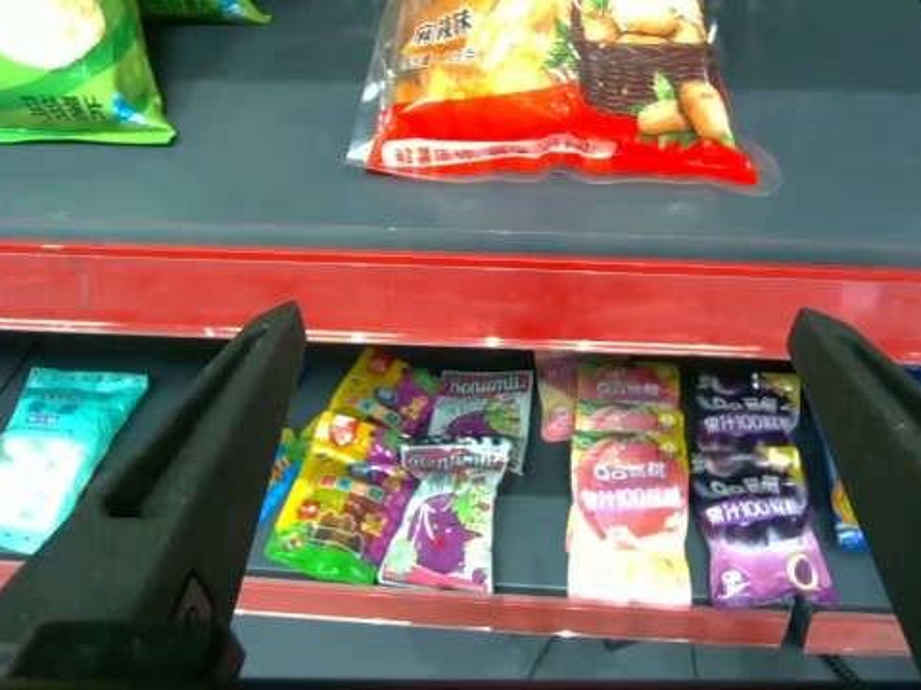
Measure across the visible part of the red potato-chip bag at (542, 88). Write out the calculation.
True size ≈ 16.4 cm
Opposite edges: (368, 83), (724, 95)
Apparent size = √((724 − 368)² + (95 − 83)²) = 356 px
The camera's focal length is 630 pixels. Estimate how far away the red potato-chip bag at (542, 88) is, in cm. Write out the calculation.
Distance = focal length × true size ÷ apparent size = 630 × 16.4 ÷ 356 = 29.0 cm
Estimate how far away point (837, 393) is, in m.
0.110
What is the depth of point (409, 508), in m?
0.605
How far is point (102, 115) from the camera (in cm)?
30.9
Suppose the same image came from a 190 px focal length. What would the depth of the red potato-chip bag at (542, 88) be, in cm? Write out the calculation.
Distance = focal length × true size ÷ apparent size = 190 × 16.4 ÷ 356 = 8.8 cm
